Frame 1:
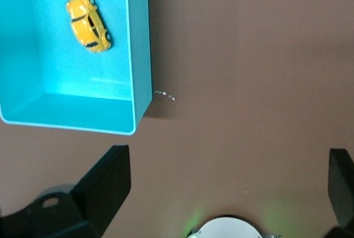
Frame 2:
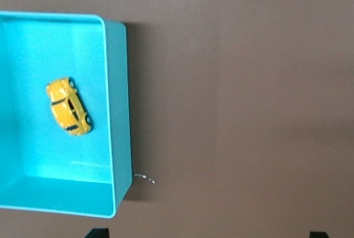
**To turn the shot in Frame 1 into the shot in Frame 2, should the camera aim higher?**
Yes.

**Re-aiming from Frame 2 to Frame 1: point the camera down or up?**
Down.

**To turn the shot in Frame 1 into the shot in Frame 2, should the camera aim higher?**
Yes.

